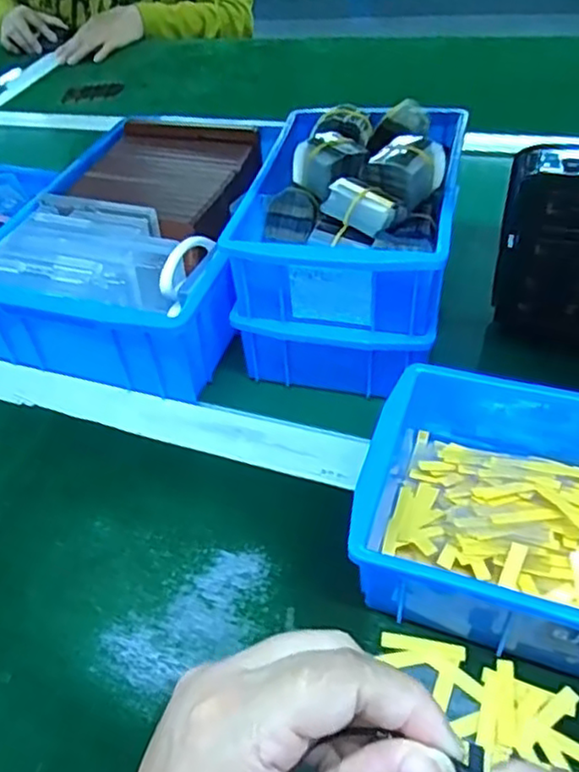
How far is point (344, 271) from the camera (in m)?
0.405
